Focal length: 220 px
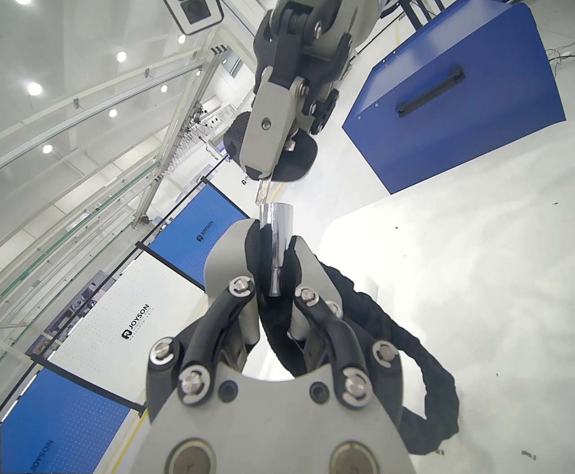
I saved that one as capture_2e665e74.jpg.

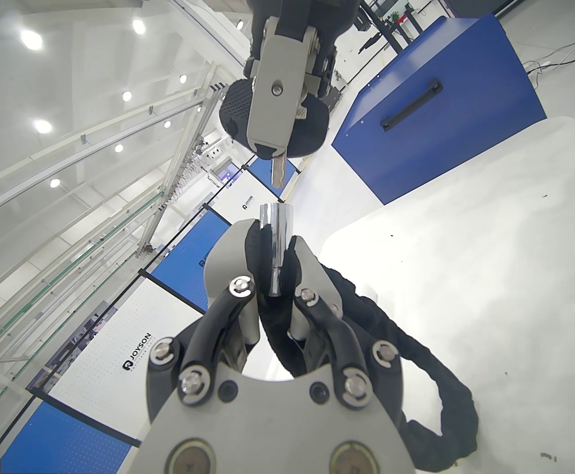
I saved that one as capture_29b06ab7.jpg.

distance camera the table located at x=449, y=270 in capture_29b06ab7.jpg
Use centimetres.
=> 33.0 cm.
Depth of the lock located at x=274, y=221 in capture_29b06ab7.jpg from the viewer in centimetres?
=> 11.7 cm.
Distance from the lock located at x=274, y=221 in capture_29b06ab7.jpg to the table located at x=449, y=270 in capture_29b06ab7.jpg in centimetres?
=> 35.4 cm.
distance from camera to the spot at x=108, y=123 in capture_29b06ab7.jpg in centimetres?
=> 363.3 cm.
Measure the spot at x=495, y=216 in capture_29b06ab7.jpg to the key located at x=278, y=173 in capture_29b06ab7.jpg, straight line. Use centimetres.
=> 40.5 cm.
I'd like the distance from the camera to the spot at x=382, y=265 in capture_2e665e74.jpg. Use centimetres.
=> 44.8 cm.
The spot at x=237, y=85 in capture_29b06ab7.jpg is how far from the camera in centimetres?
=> 11.5 cm.
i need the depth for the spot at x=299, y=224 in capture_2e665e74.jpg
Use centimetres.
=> 250.3 cm.
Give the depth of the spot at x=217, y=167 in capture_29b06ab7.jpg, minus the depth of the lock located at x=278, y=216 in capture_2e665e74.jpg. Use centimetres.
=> 610.8 cm.
